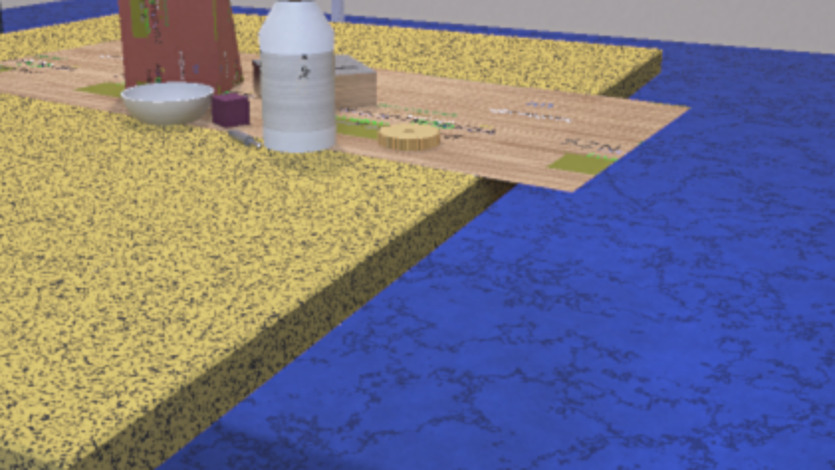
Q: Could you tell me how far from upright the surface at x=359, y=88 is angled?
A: 0 degrees
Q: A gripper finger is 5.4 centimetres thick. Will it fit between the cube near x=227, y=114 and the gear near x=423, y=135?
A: yes
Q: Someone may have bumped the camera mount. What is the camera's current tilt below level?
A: 21 degrees
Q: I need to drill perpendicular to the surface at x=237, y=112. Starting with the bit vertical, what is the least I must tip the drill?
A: 90 degrees
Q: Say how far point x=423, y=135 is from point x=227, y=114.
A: 16.2 centimetres
